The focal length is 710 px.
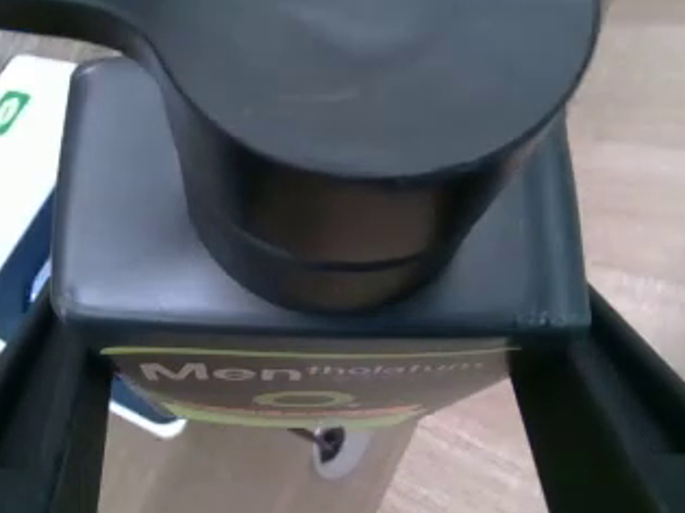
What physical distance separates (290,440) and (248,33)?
0.40 meters

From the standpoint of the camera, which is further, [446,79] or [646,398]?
[646,398]

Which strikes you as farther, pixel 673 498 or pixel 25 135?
pixel 25 135

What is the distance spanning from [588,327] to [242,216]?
0.166ft

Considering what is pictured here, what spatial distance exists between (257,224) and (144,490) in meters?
0.33

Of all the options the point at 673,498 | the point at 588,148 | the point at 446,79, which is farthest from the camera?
the point at 588,148

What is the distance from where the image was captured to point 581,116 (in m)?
0.58

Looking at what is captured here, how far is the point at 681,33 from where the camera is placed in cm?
57.0

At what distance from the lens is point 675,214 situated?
0.51 meters

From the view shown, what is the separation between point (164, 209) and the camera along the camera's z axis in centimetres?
9.2

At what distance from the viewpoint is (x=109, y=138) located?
9.3 centimetres

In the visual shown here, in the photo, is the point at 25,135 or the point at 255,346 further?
the point at 25,135

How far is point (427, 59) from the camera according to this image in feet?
0.20

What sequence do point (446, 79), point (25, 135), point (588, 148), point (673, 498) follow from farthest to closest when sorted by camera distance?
point (588, 148) > point (25, 135) > point (673, 498) > point (446, 79)

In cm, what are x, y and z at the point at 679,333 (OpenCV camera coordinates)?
(20.5, 4.8, 46.8)

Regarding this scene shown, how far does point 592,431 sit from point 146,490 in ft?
1.04

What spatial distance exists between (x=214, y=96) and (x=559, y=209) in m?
0.06

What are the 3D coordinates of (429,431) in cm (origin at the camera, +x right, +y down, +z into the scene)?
(6.0, 12.6, 52.0)

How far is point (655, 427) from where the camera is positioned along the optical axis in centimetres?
9.5

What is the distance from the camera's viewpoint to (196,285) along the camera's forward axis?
0.295ft

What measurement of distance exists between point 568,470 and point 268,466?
0.35 m

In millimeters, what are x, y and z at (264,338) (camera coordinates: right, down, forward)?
(-10, 11, 92)

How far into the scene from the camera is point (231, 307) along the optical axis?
0.09 m
